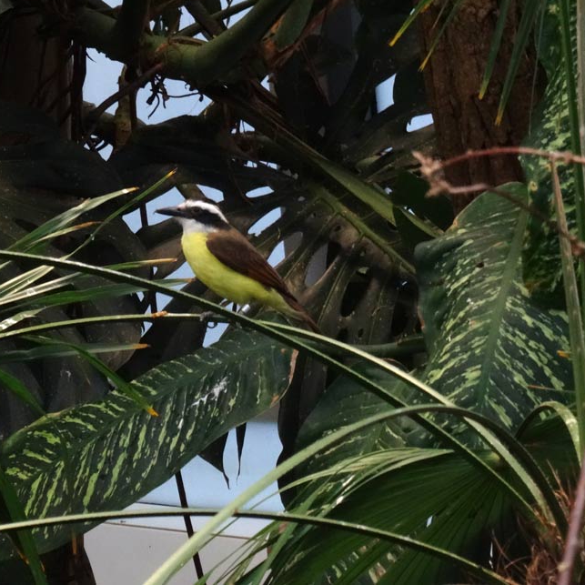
- Ignore everything else; how wide is the bird located at x=231, y=261?
(1) 0.04 m
(2) 0.02 m
(3) 0.07 m
(4) 0.01 m
- 3
